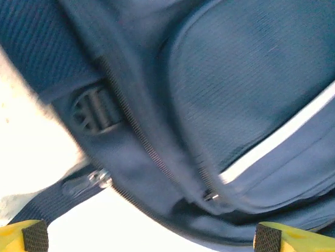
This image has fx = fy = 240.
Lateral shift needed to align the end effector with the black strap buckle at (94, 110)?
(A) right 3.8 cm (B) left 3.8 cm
(B)
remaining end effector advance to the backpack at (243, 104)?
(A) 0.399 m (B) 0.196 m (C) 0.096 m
(C)
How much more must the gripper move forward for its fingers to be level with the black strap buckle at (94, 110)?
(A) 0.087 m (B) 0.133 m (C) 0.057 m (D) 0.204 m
(A)
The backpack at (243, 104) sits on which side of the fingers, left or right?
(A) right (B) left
(A)
